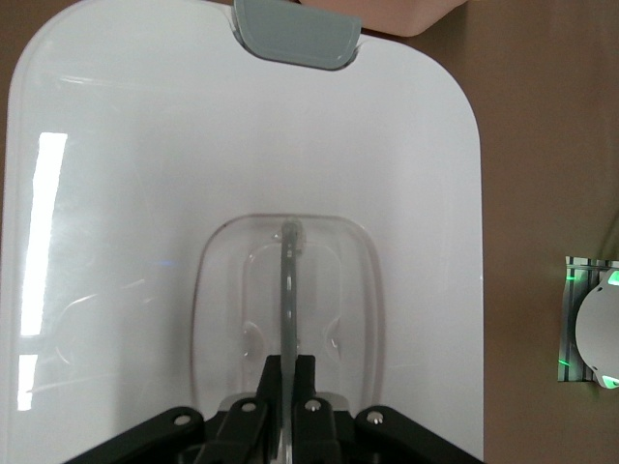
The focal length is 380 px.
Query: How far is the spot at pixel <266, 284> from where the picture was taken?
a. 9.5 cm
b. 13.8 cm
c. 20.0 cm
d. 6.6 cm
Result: c. 20.0 cm
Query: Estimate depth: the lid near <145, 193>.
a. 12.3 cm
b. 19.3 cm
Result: b. 19.3 cm
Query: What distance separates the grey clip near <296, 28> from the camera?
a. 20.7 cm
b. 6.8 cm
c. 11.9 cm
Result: a. 20.7 cm
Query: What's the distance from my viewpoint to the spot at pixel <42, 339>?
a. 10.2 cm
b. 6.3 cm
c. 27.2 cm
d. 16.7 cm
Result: d. 16.7 cm
